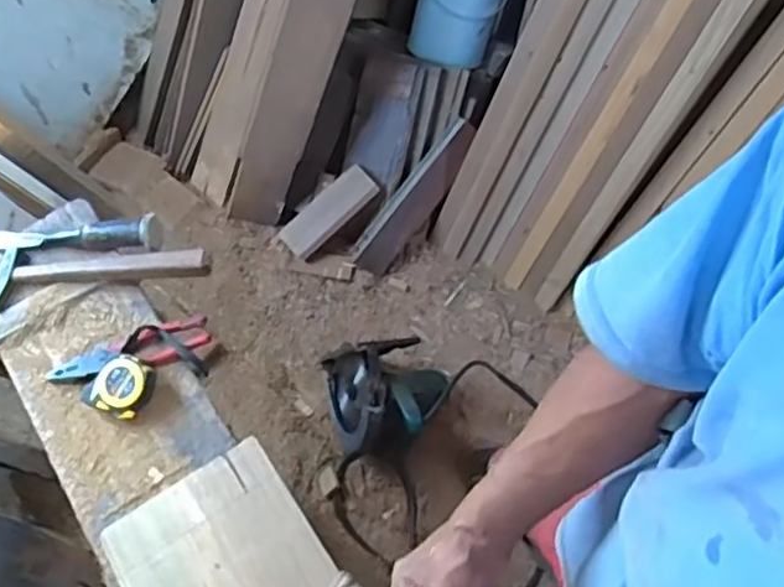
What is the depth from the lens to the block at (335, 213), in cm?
160.4
